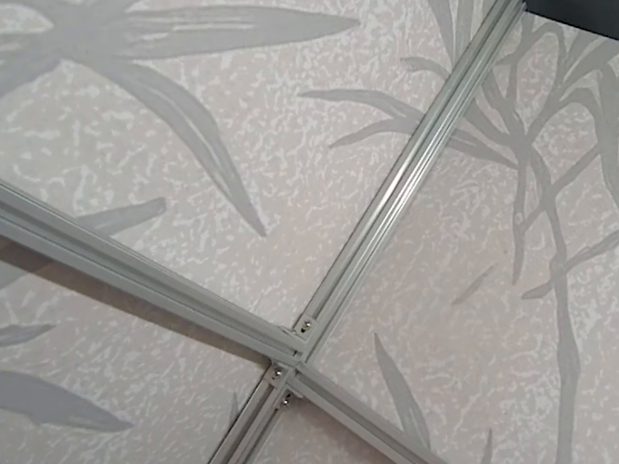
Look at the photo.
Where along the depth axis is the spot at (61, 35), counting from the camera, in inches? 20.6 inches
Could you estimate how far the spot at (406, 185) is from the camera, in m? 0.844 meters
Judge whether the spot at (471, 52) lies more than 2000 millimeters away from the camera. no
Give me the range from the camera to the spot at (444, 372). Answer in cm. 74.1 centimeters
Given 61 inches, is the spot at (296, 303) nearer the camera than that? yes
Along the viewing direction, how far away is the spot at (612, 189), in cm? 71.1 centimeters
